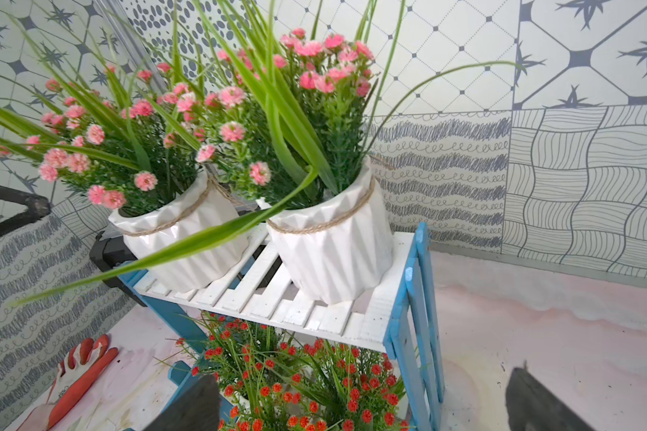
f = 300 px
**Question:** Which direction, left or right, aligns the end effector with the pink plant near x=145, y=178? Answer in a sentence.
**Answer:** In this image, the pink plant near x=145, y=178 sits on the gripper's left.

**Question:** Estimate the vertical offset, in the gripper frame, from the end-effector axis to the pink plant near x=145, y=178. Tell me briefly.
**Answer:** You'd move 31 mm up.

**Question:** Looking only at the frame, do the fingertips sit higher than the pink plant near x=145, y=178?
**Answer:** No.

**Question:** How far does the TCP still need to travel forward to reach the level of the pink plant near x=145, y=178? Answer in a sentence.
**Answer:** Along the tool axis, the pink plant near x=145, y=178 sits beyond the tool tip by 103 mm.

